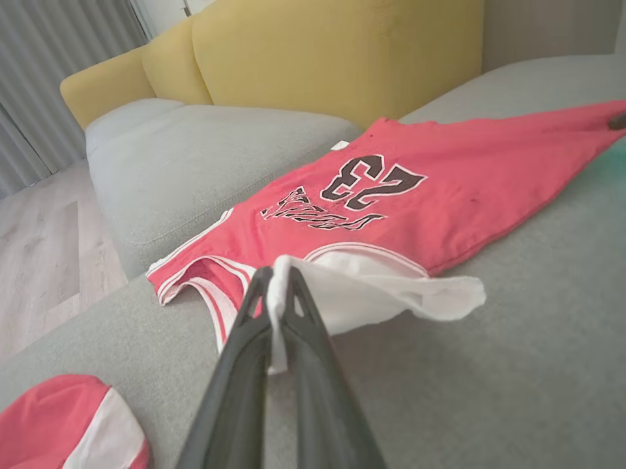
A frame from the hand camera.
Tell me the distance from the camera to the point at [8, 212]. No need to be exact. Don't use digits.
One thousand nine hundred ninety-seven millimetres.

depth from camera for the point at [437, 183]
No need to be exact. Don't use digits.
Three hundred fourteen millimetres.

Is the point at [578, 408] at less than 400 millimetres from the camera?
Yes.

